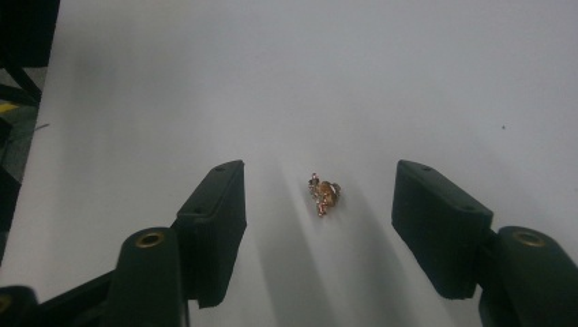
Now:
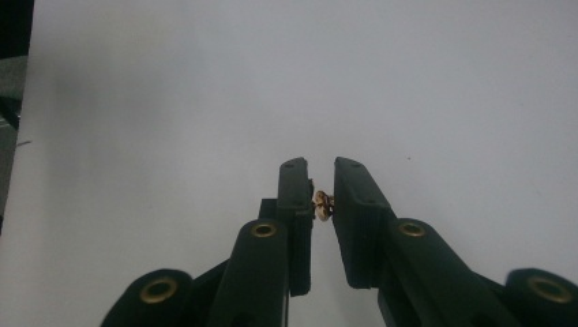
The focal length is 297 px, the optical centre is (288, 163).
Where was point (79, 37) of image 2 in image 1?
[103, 15]
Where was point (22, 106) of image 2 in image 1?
[43, 89]
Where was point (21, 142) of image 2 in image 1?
[39, 126]
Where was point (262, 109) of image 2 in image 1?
[303, 78]
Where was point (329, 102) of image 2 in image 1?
[387, 66]
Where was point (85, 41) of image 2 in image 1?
[108, 19]
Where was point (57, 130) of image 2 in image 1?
[75, 112]
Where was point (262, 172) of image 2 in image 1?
[305, 153]
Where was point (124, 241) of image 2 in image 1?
hidden
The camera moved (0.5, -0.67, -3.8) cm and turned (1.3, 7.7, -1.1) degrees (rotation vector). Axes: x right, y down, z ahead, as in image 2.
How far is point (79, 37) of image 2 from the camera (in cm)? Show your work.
Match in image 1: (103, 15)
Lens distortion: small
Without the rotation = (103, 15) rotated by (-1.3, -7.7, 1.1) degrees = (48, 5)
Shift in y = 5 - 37 = -32 px
Pixels from centre = 5 - 163 = -158 px
Depth = (focal length * move down - pixels from centre * move ahead) / shift = (297 * (-0.67) - (-158) * (-3.8)) / (-32) = (-198.99 - 600.4) / (-32) = -799.39 / (-32) = 25.0 cm
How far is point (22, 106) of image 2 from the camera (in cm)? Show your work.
Match in image 1: (43, 89)
Lens distortion: small
Without the rotation = (43, 89) rotated by (-1.3, -7.7, 1.1) degrees = (-29, 81)
Shift in x = -29 - 22 = -51 px
Pixels from centre = -29 - 288 = -317 px
Depth = (focal length * move right - pixels from centre * move ahead) / shift = (297 * 0.5 - (-317) * (-3.8)) / (-51) = (148.5 - 1204.6) / (-51) = -1056.1 / (-51) = 20.7 cm
